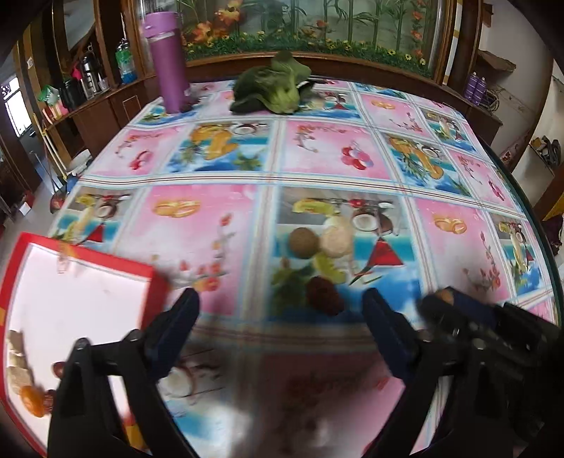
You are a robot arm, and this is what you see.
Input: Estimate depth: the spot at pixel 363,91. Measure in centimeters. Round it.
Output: ~37 cm
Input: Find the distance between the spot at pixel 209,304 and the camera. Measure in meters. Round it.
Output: ~0.14 m
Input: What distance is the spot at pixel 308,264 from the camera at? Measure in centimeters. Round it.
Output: ~16 cm
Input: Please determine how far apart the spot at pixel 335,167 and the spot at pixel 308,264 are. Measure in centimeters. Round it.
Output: ~12 cm
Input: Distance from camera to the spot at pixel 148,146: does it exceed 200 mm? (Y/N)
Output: Y
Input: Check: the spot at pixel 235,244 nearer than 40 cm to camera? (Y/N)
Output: Y
